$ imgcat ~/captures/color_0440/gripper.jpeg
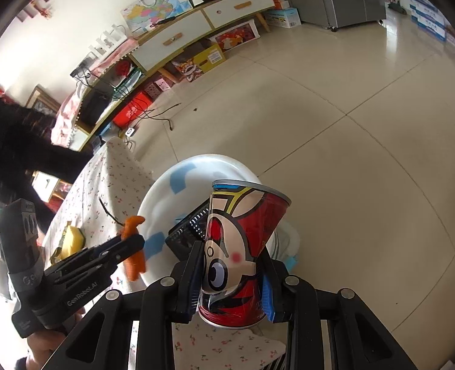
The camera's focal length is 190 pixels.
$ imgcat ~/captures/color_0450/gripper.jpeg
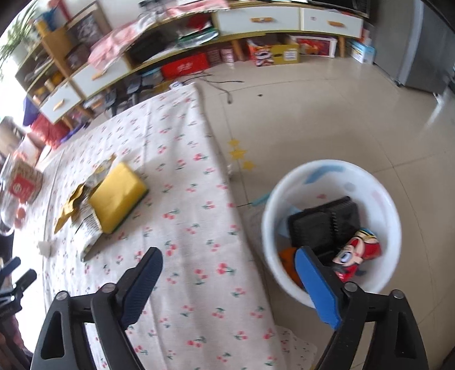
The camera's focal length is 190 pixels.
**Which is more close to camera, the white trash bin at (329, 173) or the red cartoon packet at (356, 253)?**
the red cartoon packet

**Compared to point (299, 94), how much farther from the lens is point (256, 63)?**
approx. 152mm

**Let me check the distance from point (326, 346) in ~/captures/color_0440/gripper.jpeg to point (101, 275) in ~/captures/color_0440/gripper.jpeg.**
approx. 502mm

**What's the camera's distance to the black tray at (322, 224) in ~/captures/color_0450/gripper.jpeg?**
approx. 227mm

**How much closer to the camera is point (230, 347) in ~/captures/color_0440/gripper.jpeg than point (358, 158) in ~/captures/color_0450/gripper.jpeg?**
340mm

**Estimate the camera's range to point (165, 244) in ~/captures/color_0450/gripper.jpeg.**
approx. 203mm

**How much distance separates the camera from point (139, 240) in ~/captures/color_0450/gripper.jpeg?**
approx. 210mm

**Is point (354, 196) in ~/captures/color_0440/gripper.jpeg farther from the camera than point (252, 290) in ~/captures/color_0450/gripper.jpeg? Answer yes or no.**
yes

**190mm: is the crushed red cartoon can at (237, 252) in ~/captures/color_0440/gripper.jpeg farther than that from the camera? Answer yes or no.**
no

